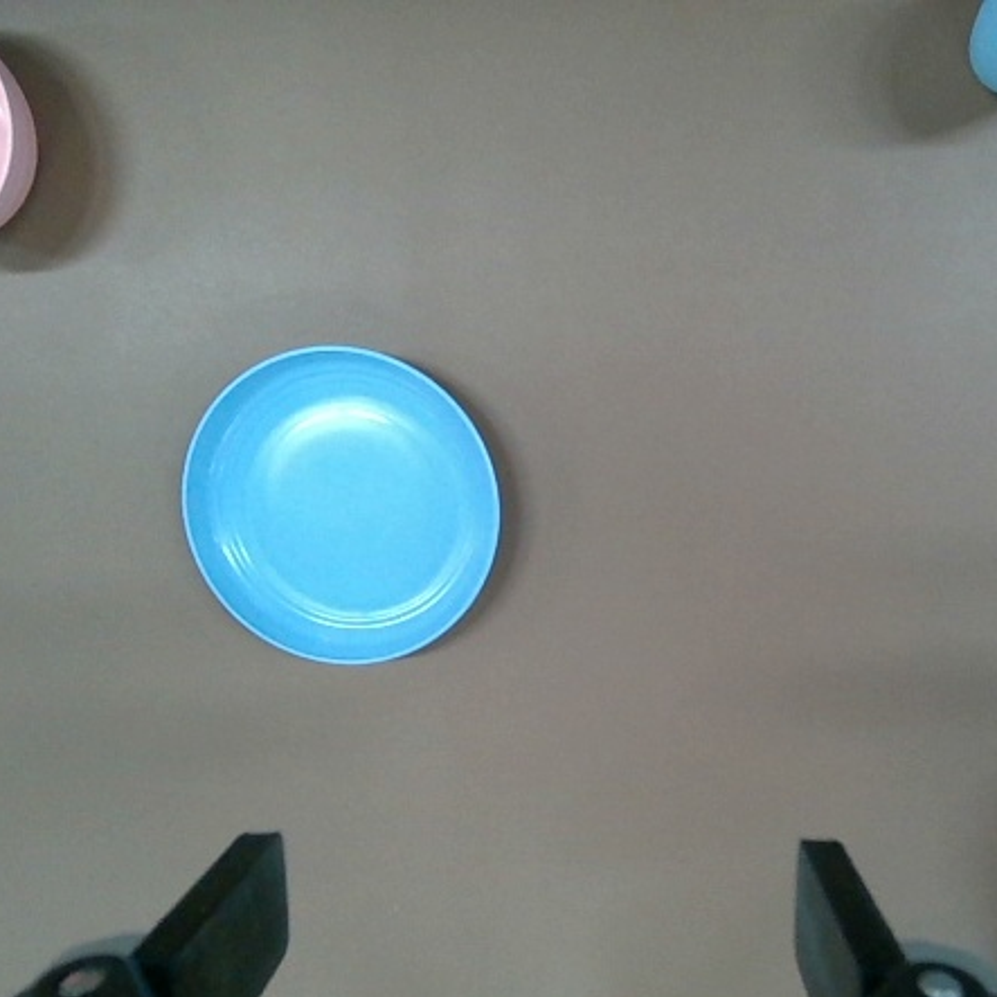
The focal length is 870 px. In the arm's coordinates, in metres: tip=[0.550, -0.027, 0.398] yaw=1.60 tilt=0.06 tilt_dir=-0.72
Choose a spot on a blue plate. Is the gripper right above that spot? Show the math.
Blue plate: at (338, 484)
Spot straight below the gripper: (610, 535)
Offset right in the image ≈ -0.172 m
Offset up in the image ≈ 0.035 m
Image right, in the arm's axes = (cos(yaw), sin(yaw)) = (cos(1.60), sin(1.60)) = (-0.029, 1.000)
Image up, in the arm's axes = (-sin(yaw), cos(yaw)) = (-1.000, -0.029)
Move = offset right * image right + offset up * image up = -0.172 * (-0.029, 1.000) + 0.035 * (-1.000, -0.029) = (-0.030, -0.173) m
New position = tip + move = (0.550, -0.027) + (-0.030, -0.173) = (0.520, -0.200) m
Length of the move = sqrt((-0.030)^2 + (-0.173)^2) = 0.176 m
Lined up (within 0.02 m)? 0.176 >= 0.02, so no
